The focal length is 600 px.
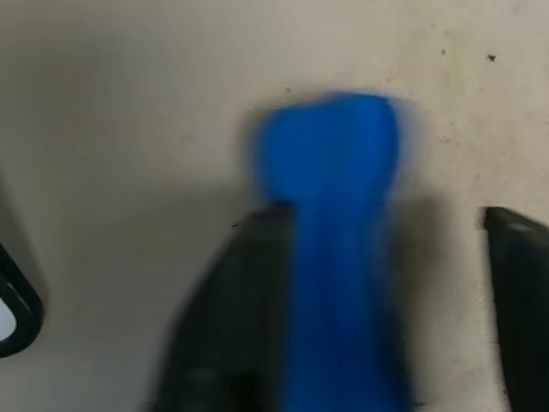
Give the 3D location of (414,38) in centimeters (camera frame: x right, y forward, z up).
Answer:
(3.3, 13.7, 3.9)

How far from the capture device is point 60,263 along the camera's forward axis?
15.6 centimetres

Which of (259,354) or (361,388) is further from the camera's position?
(361,388)

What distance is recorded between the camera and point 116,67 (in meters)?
0.150

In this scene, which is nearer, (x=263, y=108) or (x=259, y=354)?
(x=259, y=354)

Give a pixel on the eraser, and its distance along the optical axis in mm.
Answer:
[332, 260], 138 mm

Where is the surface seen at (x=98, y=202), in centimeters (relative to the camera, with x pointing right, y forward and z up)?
(-4.3, 15.2, 0.1)

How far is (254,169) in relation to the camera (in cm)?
14.4

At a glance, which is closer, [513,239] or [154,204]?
[513,239]

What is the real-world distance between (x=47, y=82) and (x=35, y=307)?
5.5 centimetres

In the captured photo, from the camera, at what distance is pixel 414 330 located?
142 millimetres

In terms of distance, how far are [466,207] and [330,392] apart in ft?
0.173

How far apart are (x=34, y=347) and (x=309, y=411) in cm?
7.4

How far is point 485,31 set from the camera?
133mm

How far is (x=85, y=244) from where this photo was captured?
0.154 meters

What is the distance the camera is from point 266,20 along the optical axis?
14.3 cm

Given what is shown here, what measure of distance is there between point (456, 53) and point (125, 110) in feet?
0.265

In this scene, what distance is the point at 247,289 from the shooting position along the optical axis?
0.092m
